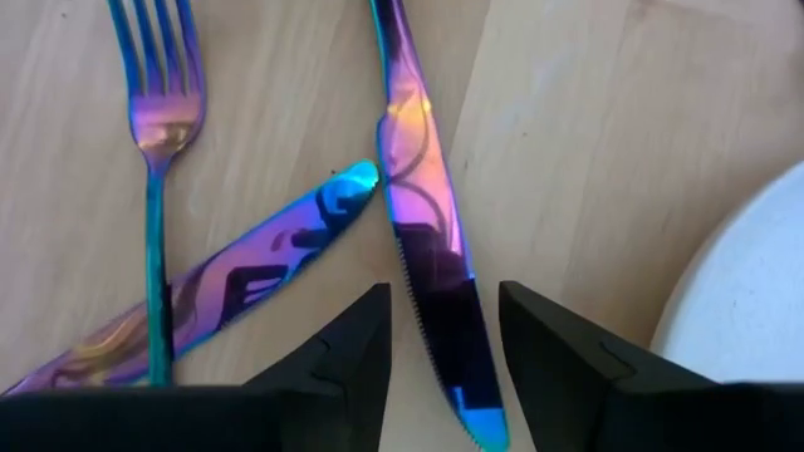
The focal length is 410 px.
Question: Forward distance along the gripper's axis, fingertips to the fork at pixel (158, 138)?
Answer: 34 millimeters

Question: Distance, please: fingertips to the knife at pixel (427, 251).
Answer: 17 millimeters

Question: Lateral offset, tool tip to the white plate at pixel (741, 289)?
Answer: Right by 95 millimeters

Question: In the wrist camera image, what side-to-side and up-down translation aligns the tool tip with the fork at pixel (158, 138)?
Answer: Left by 88 millimeters; up by 37 millimeters

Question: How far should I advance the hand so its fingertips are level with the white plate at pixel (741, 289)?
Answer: 16 millimeters

